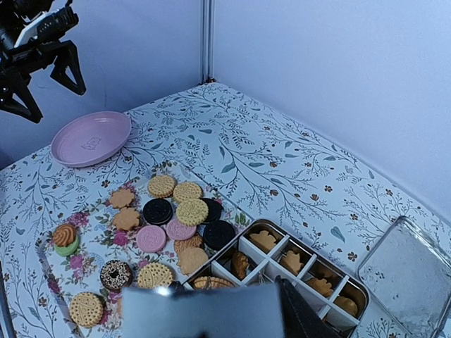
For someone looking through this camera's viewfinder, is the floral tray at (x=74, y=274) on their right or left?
left
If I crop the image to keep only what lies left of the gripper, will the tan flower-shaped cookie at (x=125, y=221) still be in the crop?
yes
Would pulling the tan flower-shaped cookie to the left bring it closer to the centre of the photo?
no
